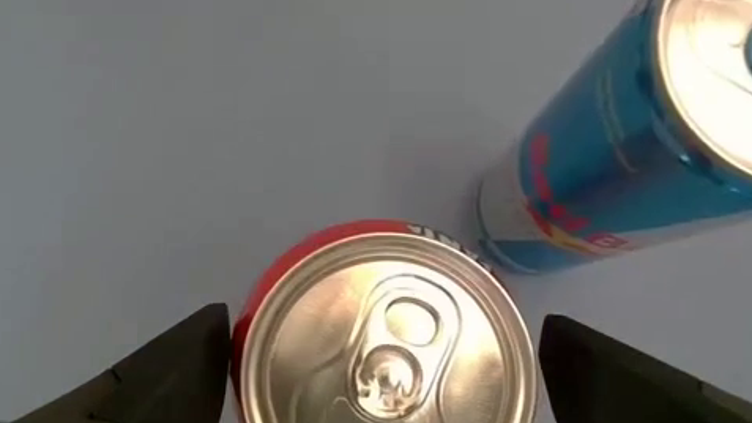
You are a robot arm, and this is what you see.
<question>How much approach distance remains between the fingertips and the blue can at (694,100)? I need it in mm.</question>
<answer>7 millimeters</answer>
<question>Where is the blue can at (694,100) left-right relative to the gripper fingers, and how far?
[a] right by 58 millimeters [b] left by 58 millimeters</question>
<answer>a</answer>
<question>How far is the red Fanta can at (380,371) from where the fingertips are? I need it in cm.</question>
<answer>1.2 centimeters</answer>
